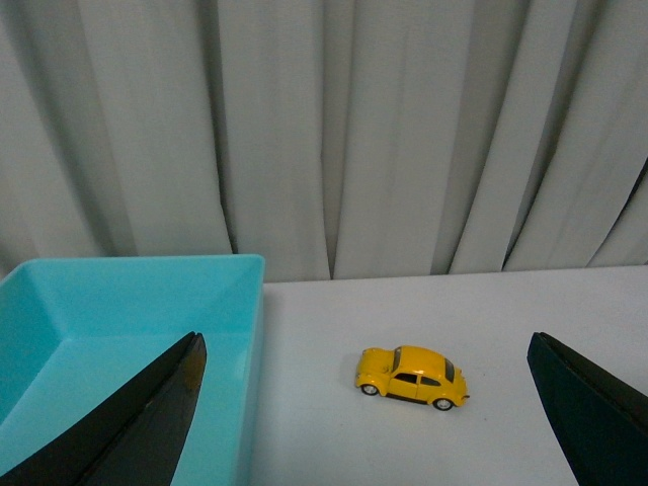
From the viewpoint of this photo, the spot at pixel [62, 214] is 46.5 centimetres away.
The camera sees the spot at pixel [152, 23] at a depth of 35.9 centimetres.
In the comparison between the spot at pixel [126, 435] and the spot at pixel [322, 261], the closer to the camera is the spot at pixel [126, 435].
